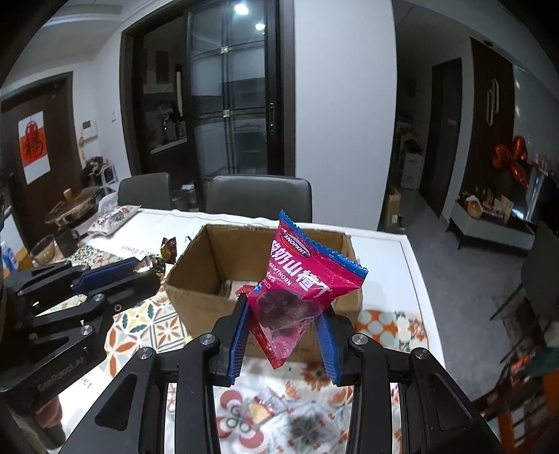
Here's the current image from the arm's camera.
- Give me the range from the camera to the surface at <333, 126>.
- Seen from the camera, the surface at <333, 126> lies at a depth of 112.4 cm.
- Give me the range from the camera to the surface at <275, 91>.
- Seen from the camera, the surface at <275, 91> lies at a depth of 114.1 cm.
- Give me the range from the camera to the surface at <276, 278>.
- Seen from the camera, the surface at <276, 278> lies at a depth of 10.4 cm.
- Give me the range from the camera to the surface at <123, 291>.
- Seen from the camera, the surface at <123, 291> lies at a depth of 10.1 cm.
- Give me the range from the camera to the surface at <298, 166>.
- Seen from the camera, the surface at <298, 166> lies at a depth of 132.0 cm.
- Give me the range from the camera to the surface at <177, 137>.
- Seen from the camera, the surface at <177, 137> lies at a depth of 278.1 cm.
